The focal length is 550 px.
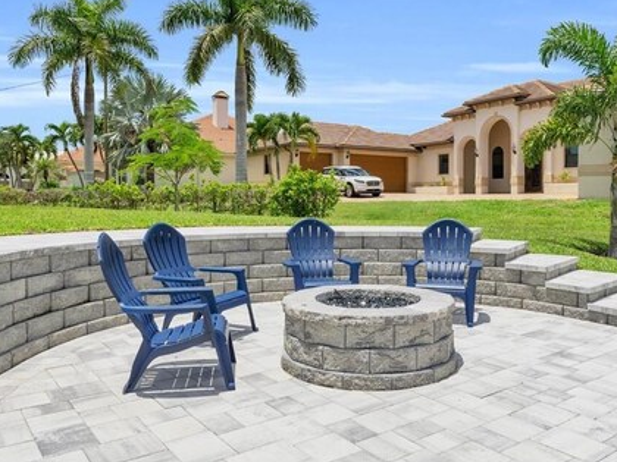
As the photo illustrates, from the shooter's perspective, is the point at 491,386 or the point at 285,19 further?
the point at 285,19

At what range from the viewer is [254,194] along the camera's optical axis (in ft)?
56.0

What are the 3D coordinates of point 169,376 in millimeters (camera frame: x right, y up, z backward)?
(-1209, -1269, -5041)

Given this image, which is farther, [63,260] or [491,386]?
[63,260]

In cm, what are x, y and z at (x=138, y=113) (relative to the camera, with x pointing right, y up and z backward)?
(-1059, 741, -3519)

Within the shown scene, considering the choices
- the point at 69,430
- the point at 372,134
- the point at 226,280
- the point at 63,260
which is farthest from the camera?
the point at 372,134

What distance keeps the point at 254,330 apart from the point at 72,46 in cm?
2271

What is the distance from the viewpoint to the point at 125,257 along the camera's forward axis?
695 cm

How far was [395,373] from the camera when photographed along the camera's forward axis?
464cm

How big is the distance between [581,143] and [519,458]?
8.88 meters

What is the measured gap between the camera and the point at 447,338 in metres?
4.95

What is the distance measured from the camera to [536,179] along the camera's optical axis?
27.2 metres

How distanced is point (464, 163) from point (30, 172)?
35.2 meters

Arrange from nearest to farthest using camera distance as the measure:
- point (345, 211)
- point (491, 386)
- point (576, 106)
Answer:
point (491, 386)
point (576, 106)
point (345, 211)

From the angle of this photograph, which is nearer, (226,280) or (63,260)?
(63,260)

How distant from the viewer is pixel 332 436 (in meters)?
3.76

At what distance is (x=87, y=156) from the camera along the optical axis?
24774 mm

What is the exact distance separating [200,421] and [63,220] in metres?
8.10

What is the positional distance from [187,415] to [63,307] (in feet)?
8.64

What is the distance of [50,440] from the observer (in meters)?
3.77

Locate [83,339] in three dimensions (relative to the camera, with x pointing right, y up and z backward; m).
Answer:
(-2.41, -1.16, -6.22)

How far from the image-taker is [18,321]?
5.41 m

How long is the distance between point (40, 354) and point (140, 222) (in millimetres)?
5932
